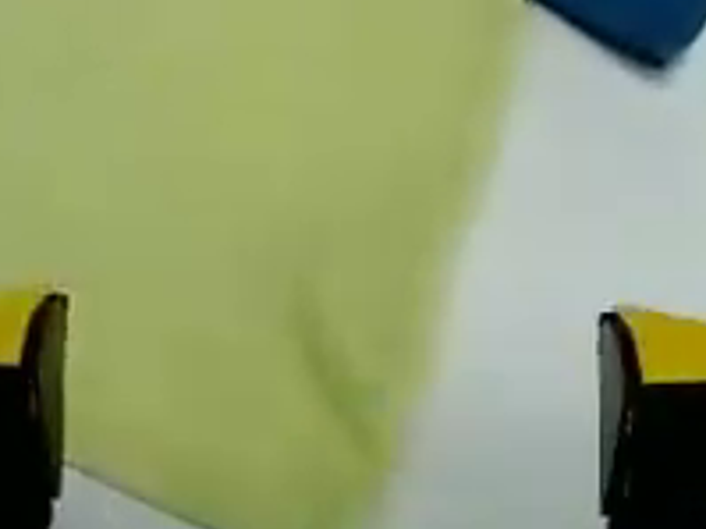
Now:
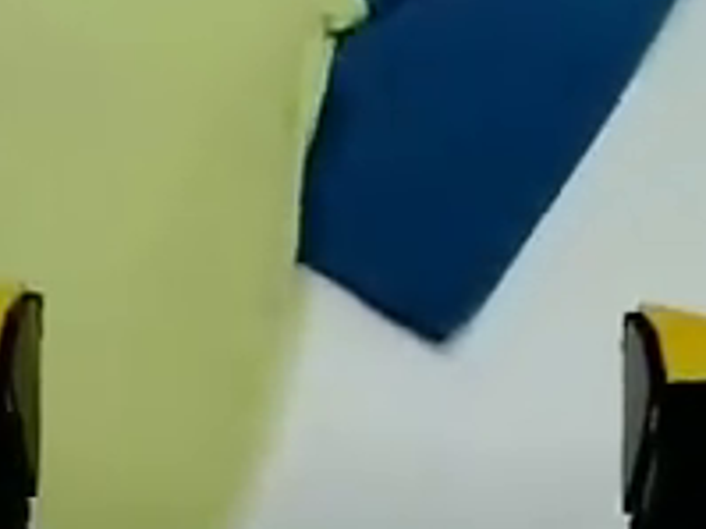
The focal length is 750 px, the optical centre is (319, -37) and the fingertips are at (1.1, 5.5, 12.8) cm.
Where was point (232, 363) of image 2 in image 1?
[452, 79]
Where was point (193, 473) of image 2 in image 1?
[411, 188]
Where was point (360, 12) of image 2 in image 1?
out of view
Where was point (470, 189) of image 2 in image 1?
out of view
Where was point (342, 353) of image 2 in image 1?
[565, 77]
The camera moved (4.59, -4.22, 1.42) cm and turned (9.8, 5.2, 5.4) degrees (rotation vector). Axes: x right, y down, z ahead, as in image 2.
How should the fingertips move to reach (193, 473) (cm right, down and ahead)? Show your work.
Match in image 1: (411, 188)
Lens distortion: too large to triangulate
Depth ≈ 15.1 cm
Right of the camera ≈ -3.1 cm
Down from the camera ≈ 12.5 cm
From the fingertips = (right, down, depth) − fingertips = (-3.1, 12.5, 15.1) − (1.1, 5.5, 12.8) = (-4.2, 7.0, 2.3) cm
Between the fingers? no
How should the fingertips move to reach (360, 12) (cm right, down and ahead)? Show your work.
Match in image 1: out of view, so can't triangulate
Depth ≈ 25.0 cm
Right of the camera = (x − centre x) × depth / focal length = (360 − 319) × 25.0 / 750 = 1.4 cm
Down from the camera = (y − centre y) × depth / focal length = (12 − (-37)) × 25.0 / 750 = 1.6 cm
From the fingertips = (right, down, depth) − fingertips = (1.4, 1.6, 25.0) − (1.1, 5.5, 12.8) = (0.3, -3.9, 12.2) cm
Between the fingers? no
